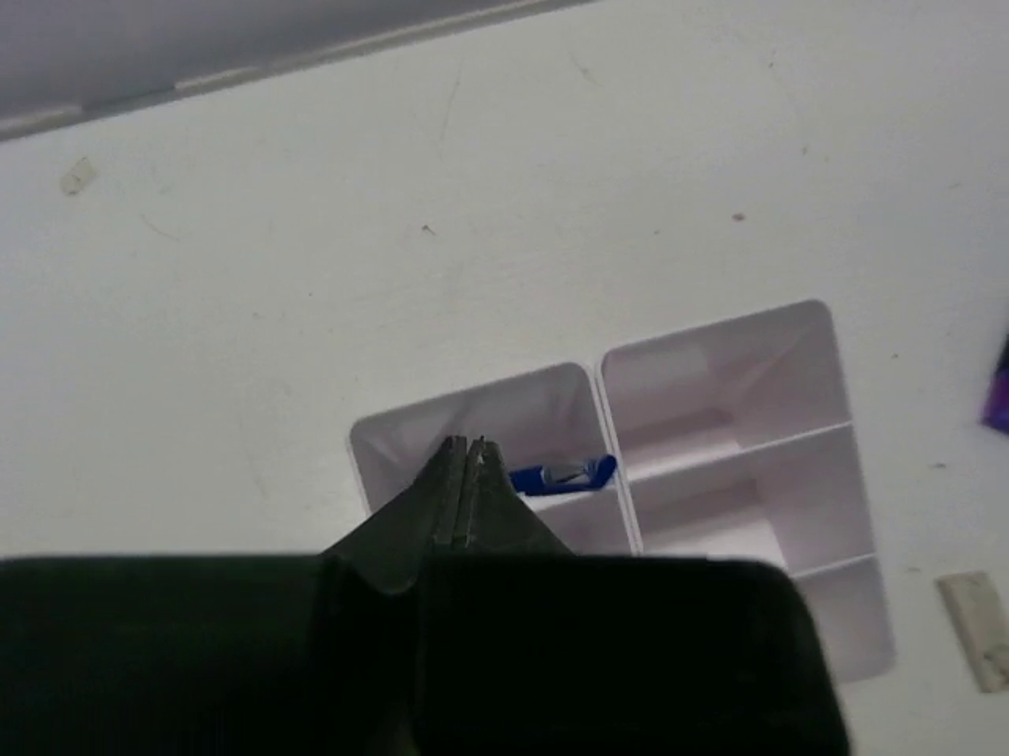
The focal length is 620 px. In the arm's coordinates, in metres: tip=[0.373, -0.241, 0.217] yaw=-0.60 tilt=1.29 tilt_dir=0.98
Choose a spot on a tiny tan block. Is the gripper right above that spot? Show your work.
Tiny tan block: at (968, 594)
Where the gripper would land: (498, 560)
Gap right in the image ~ 0.237 m
Gap up in the image ~ -0.019 m
Image right, in the arm's axes = (cos(yaw), sin(yaw)) = (cos(-0.60), sin(-0.60)) = (0.825, -0.565)
Image up, in the arm's axes = (-sin(yaw), cos(yaw)) = (0.565, 0.825)
Move = gap right * image right + gap up * image up = 0.237 * (0.825, -0.565) + (-0.019) * (0.565, 0.825) = (0.185, -0.150) m
New position = tip + move = (0.373, -0.241) + (0.185, -0.150) = (0.558, -0.391) m
Distance to move = sqrt(0.185**2 + (-0.150)**2) = 0.238 m
Lined up (within 0.02 m)? 0.238 >= 0.02, so no
